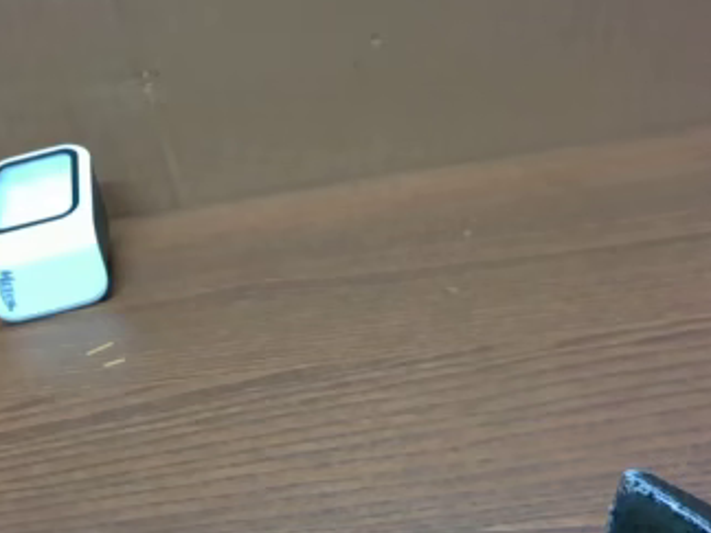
Is the separation between the point at (198, 431) and the camera under 77 cm? Return JSON.

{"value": true}

Is the separation between the point at (60, 281) and the camera under 100 cm? Return JSON.

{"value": true}

Is the separation between the point at (88, 499) and the camera under 24 cm? Return JSON.

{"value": false}

